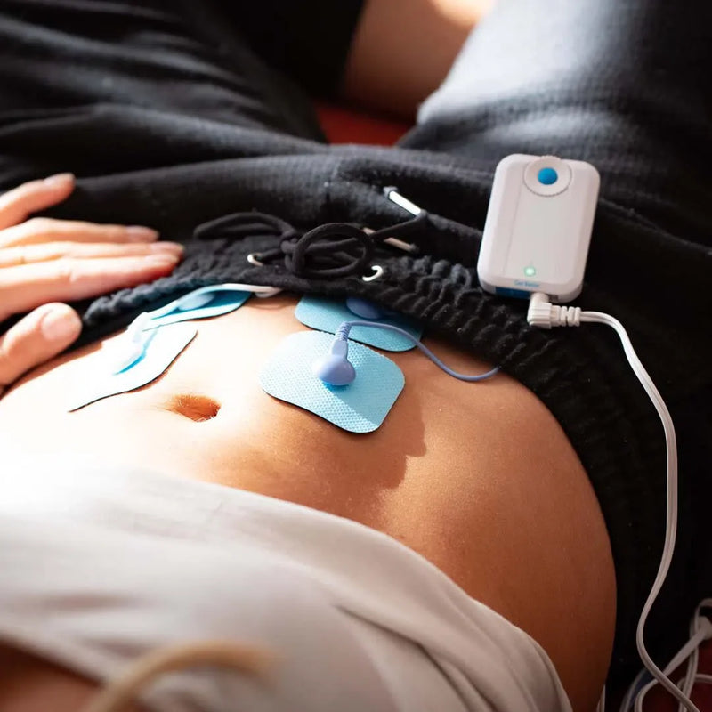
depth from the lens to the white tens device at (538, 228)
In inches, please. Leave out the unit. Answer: 20.6
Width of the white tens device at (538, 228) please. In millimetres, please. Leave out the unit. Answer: 48
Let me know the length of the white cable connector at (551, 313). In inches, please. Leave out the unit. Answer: 0.9
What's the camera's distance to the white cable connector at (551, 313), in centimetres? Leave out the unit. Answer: 50.8
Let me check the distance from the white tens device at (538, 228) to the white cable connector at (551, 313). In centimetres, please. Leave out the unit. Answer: 4.3
